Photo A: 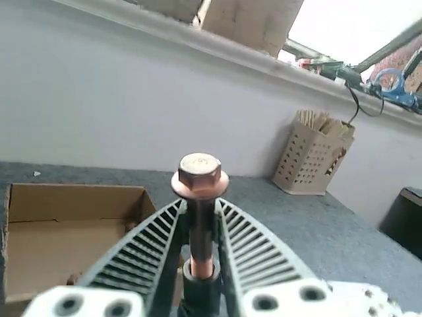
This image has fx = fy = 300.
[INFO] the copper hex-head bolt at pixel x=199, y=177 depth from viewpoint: 106 millimetres
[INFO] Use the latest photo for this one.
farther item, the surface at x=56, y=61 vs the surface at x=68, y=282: the surface at x=56, y=61
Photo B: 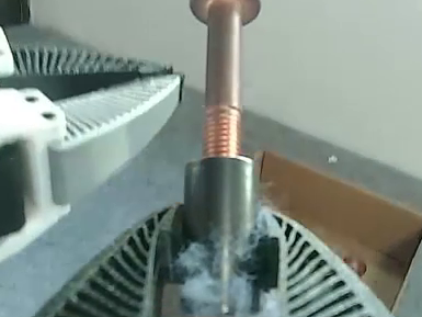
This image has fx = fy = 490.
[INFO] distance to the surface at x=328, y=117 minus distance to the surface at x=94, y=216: 120 millimetres
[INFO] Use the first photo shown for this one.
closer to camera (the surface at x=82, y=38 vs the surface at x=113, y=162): the surface at x=82, y=38
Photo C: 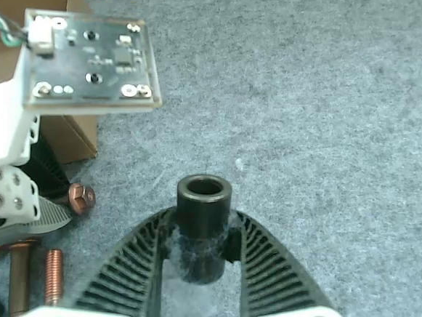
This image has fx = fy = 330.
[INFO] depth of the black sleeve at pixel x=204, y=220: 105 millimetres
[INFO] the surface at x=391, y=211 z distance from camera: 188 millimetres
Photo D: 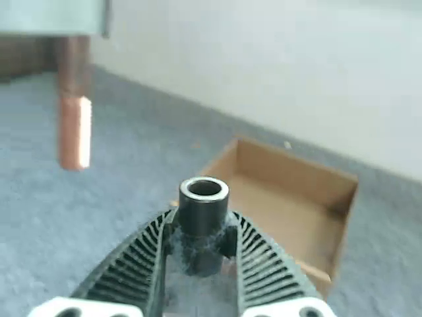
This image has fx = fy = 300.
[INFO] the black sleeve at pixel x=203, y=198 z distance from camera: 102 millimetres
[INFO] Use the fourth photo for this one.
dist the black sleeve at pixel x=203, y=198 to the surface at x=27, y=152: 417 millimetres
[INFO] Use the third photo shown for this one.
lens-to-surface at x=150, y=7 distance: 305 millimetres
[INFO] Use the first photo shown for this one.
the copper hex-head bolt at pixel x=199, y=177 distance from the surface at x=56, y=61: 391 millimetres
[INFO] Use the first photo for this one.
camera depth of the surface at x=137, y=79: 473 millimetres
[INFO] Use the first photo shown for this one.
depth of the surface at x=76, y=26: 399 millimetres
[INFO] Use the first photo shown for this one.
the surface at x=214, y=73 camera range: 536 millimetres
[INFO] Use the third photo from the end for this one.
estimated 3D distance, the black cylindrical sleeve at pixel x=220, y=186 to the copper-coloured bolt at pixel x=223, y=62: 32 millimetres
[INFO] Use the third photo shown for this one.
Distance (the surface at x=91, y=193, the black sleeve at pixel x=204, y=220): 127 millimetres
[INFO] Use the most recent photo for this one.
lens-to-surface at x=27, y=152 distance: 423 millimetres
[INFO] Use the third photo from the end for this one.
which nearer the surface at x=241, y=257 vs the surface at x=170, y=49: the surface at x=241, y=257
